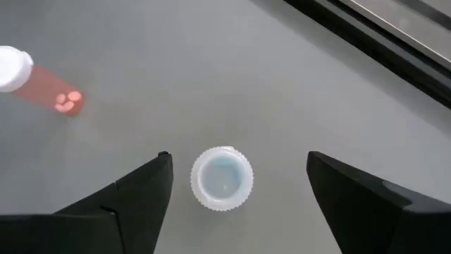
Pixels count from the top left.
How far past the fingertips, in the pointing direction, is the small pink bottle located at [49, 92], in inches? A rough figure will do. 2 inches
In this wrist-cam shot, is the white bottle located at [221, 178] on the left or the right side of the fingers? left
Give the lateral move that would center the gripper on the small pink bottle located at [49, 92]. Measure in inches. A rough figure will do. 5 inches to the left
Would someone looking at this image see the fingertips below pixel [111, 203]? no
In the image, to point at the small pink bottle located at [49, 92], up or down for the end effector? up
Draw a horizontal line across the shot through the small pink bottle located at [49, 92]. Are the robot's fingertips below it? yes
